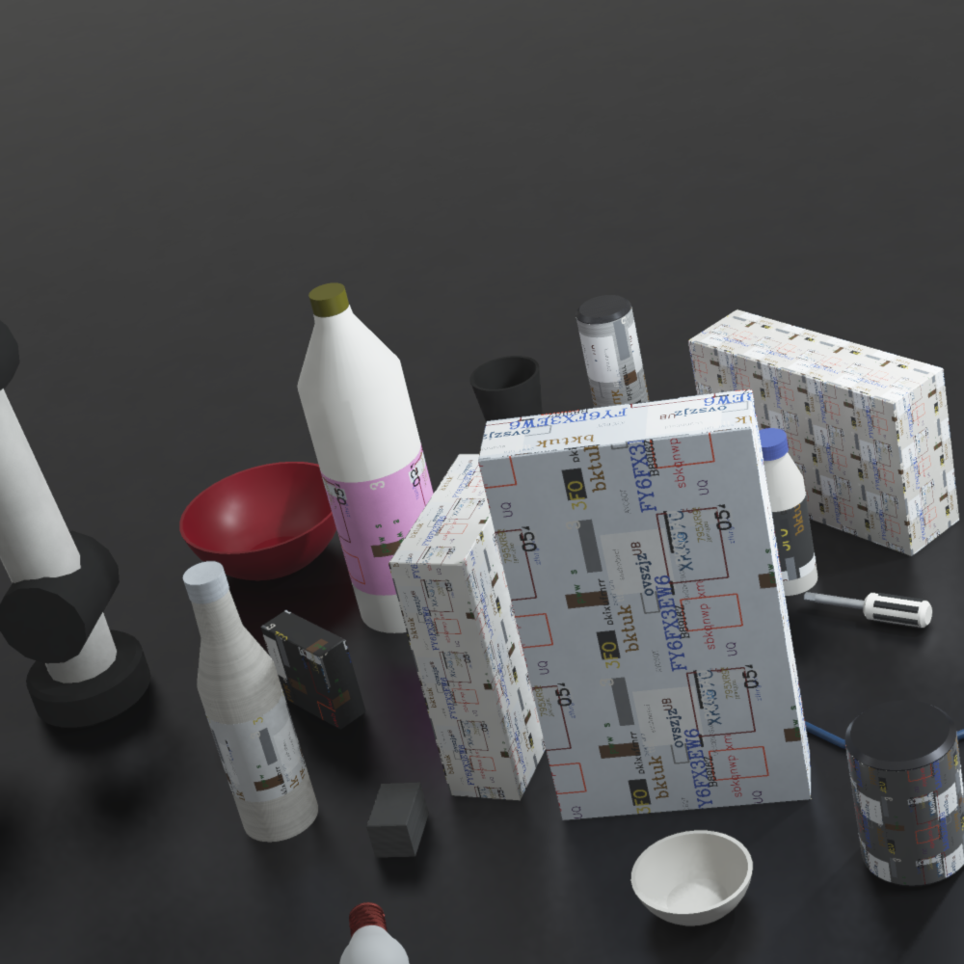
In this image, which is closer: the bottle near (789, 514) or the bulb near (371, 938)? Answer in a sentence.

The bulb is nearer.

Tell me the distance from the viewpoint to the bowl near (692, 876). [metres] Answer in a sentence.

Its depth is about 1.53 meters.

Find the depth of the can near (907, 791). [metres] Tell me briefly.

Looks like 1.43 meters.

distance camera the point at (680, 673)
[metres] Tell me briefly.

Around 1.53 meters.

What distance separates the point at (444, 707) from the camera (metres)? Tell me briefly.

1.62 meters or so.

